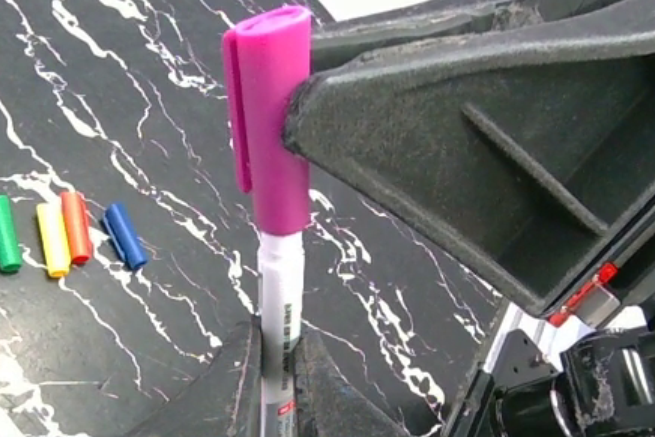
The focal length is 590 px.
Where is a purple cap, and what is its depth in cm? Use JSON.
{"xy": [268, 47], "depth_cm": 9.2}
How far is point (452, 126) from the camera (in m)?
0.11
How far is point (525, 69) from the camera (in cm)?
11.1
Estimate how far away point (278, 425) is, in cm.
12.9
